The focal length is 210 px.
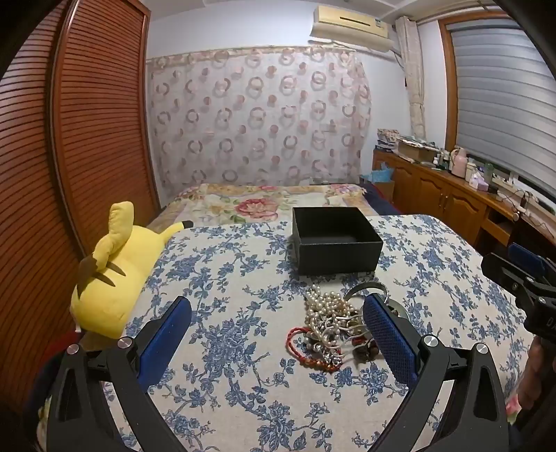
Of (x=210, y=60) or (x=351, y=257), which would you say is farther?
(x=210, y=60)

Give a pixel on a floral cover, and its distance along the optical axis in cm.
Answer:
[264, 202], 131.2 cm

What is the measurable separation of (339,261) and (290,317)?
0.110m

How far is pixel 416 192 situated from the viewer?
59.99 inches

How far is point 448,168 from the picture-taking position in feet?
4.467

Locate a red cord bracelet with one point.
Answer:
(306, 351)

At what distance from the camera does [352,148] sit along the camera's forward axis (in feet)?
6.734

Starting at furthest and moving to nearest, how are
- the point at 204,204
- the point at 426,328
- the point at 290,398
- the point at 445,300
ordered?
1. the point at 204,204
2. the point at 445,300
3. the point at 426,328
4. the point at 290,398

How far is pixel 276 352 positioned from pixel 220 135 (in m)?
2.104

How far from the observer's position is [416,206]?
1543mm

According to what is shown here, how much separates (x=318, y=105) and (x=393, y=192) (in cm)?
114.5

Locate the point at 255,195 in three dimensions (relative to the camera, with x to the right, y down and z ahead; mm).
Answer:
(-151, -277, 1408)

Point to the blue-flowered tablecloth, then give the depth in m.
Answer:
(243,348), 0.214 m

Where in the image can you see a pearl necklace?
(327,306)

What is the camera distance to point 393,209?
3.888 ft

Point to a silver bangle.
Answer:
[368,289]

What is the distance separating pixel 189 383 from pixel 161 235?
584mm

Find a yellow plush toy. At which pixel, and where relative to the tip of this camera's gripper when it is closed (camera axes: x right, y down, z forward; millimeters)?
(115,271), offset (-434, 59, 315)

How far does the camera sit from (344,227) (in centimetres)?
40.7

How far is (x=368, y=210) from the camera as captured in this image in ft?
3.922

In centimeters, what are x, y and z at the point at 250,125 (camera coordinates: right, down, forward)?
(-27.3, -109.2, 188.7)

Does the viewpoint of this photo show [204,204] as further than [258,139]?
No

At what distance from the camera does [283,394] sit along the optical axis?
16.7 cm
